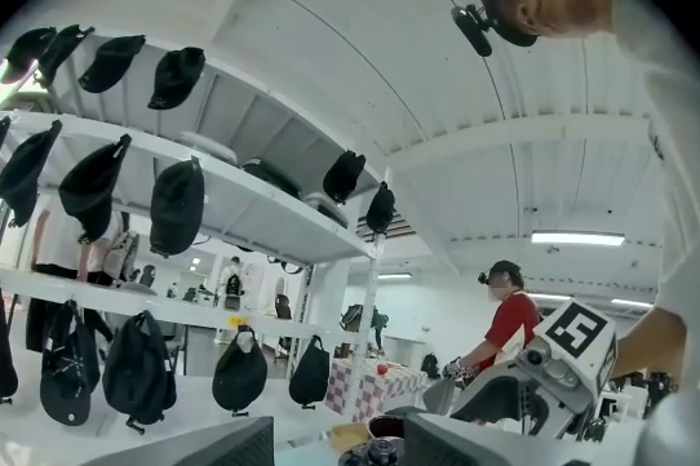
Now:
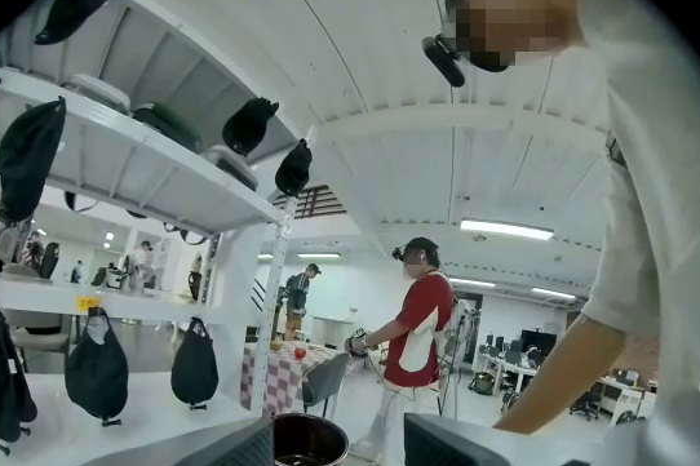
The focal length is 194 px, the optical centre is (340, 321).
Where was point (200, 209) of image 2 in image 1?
[302, 246]
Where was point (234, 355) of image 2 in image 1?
hidden
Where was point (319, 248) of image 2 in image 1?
[390, 269]
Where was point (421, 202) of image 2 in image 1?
[489, 217]
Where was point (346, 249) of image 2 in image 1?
[417, 269]
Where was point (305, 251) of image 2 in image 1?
[376, 272]
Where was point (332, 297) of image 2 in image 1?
[404, 317]
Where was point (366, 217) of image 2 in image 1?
[435, 237]
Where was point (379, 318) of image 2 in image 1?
[452, 338]
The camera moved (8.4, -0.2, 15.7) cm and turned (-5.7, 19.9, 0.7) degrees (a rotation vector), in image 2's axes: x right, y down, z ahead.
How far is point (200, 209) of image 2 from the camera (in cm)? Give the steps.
Same point in image 1: (302, 246)
Lens distortion: too large to triangulate
Estimated depth: about 67.1 cm
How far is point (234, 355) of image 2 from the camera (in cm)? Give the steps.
Same point in image 1: hidden, so can't triangulate
Estimated depth: about 110.7 cm
